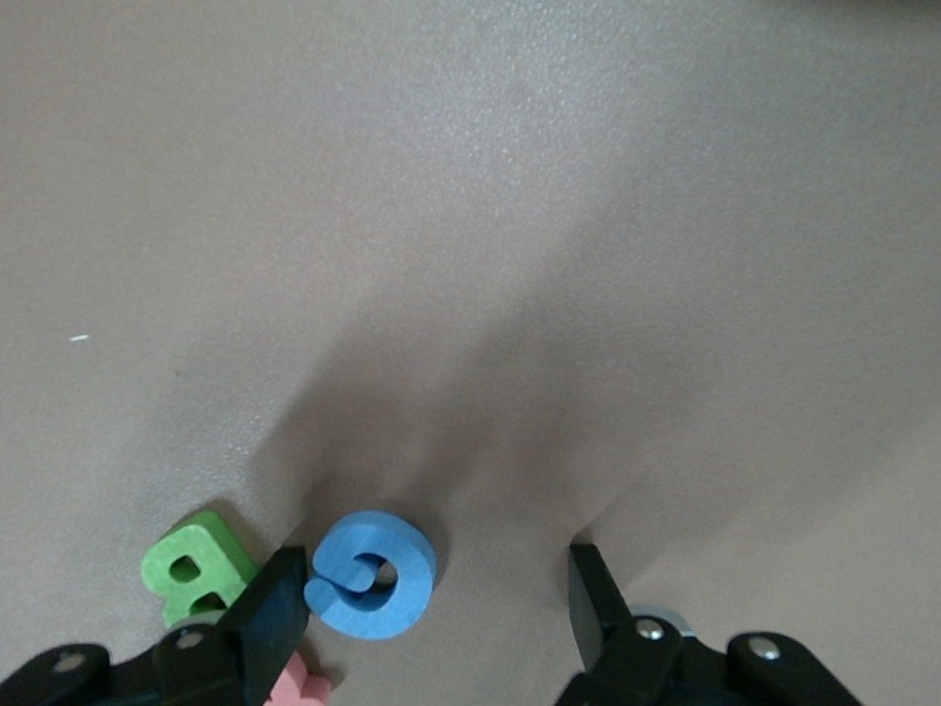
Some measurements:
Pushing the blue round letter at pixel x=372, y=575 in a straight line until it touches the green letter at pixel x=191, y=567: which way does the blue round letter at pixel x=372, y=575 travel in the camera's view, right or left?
Left
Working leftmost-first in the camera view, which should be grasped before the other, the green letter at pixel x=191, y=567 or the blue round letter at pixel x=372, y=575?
The green letter
